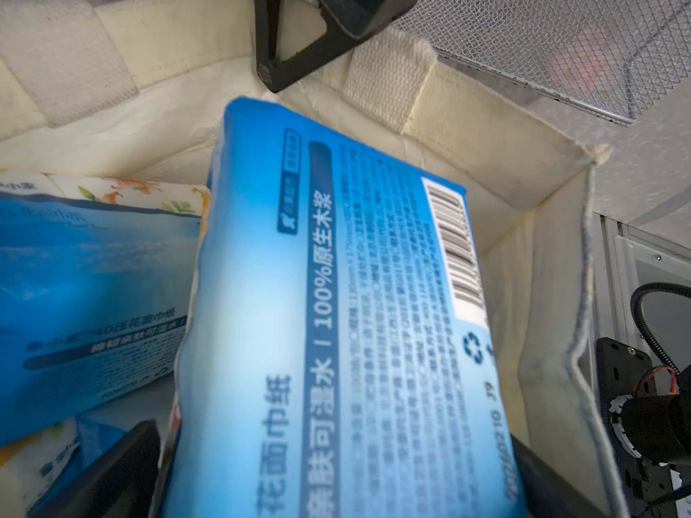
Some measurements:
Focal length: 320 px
Question: how far to strafe and how far to raise or lower to aim at the blue-and-white tissue pack at 346,439
Answer: Right 5 millimeters; up 30 millimeters.

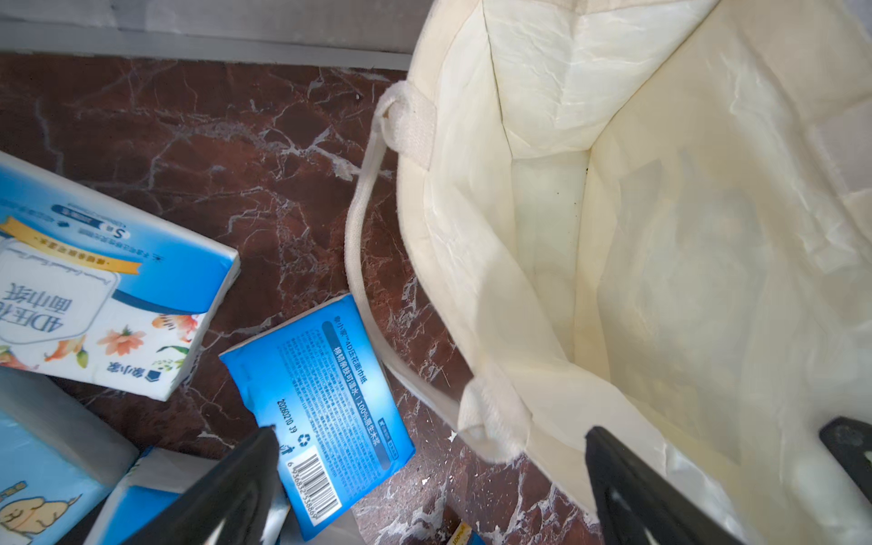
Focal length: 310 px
Question: how far to strafe and how far to raise or lower to aim at the floral tissue pack at 113,282
Answer: Left 174 millimeters; up 8 millimeters.

